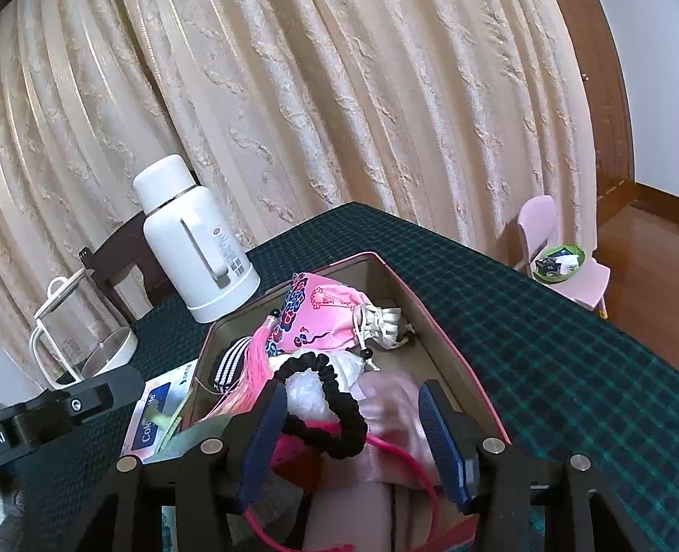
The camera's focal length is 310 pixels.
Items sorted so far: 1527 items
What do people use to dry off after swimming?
A towel

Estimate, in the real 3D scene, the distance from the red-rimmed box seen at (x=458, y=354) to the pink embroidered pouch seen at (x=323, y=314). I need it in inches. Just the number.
4.5

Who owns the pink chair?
Can't tell from the photo

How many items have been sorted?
So far, 1527 items have been sorted.

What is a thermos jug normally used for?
Keeping drinks hot or cold

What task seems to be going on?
Picking up a black hair tie

